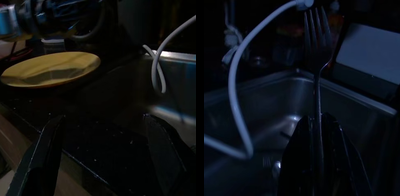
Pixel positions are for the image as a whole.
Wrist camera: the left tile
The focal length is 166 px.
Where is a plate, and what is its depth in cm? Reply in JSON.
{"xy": [51, 69], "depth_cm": 41.4}
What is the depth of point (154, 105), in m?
0.530
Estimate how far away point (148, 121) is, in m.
0.104
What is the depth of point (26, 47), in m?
0.597
